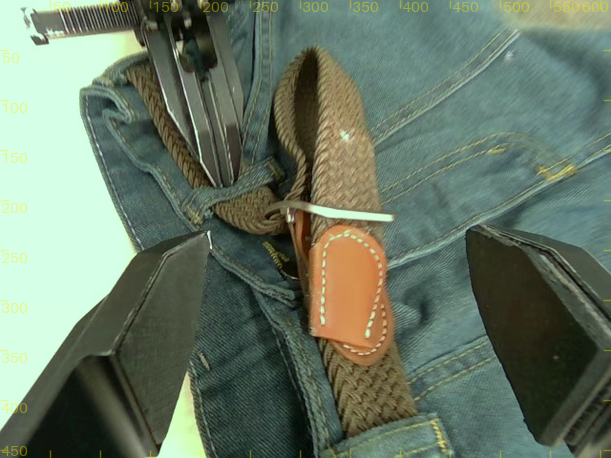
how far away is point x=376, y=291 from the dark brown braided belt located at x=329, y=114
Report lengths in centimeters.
7.4 cm
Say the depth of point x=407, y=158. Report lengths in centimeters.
19.1 cm
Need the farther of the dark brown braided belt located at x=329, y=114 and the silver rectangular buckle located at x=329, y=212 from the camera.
the dark brown braided belt
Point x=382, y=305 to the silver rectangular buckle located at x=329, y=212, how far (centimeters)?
3.8 cm
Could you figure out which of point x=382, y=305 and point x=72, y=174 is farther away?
point x=72, y=174
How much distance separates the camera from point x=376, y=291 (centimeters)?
13.1 cm
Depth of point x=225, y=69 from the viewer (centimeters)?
17.8 cm
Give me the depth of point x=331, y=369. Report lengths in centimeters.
12.4 cm
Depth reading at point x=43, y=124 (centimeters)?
20.4 cm
